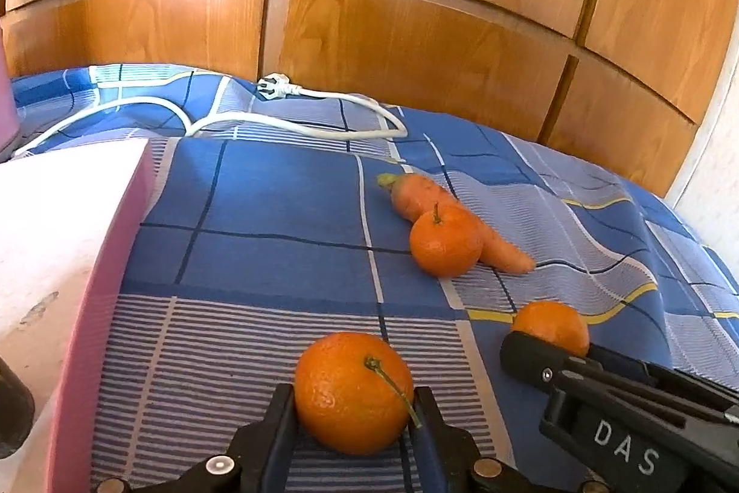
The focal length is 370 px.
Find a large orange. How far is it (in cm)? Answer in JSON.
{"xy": [346, 404], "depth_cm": 10.1}
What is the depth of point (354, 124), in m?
0.308
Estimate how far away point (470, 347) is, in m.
0.163
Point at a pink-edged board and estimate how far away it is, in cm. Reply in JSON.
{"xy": [68, 210], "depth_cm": 16.8}
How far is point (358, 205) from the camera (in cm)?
22.5
